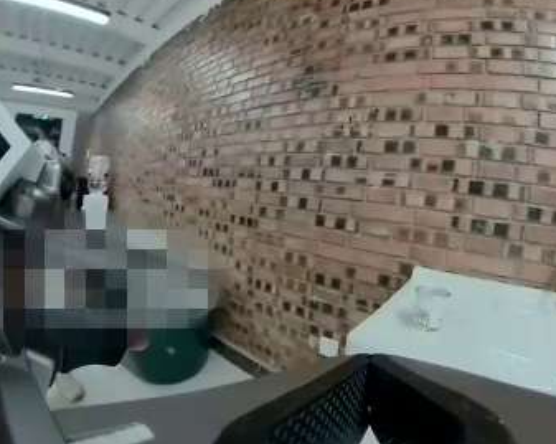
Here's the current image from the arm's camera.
Let me check the distance from point 297,180 to point 449,137.
A) 43 cm
B) 64 cm

B)

Q: distance between point 340,60 and point 281,193?
A) 64 cm
B) 31 cm
C) 45 cm

A)

Which is farther from the spot the photo was taken from, point 297,180 or point 381,294?
A) point 297,180
B) point 381,294

A)

I'd like the distance from the camera to point 449,137.
A) 138 cm
B) 95 cm
C) 65 cm

C)

Order point 340,60 and point 291,51 by distance to the camera: which is closest?
A) point 340,60
B) point 291,51

A)

What is the depth value of point 345,25?
A) 94 cm
B) 62 cm

A)

Give me the range from the camera to point 281,193.
A) 39 cm
B) 197 cm
C) 115 cm
D) 67 cm

C)

How far apart, point to point, are point 345,25 and point 291,51?
A) 31 cm
B) 21 cm
C) 69 cm
D) 46 cm

A)

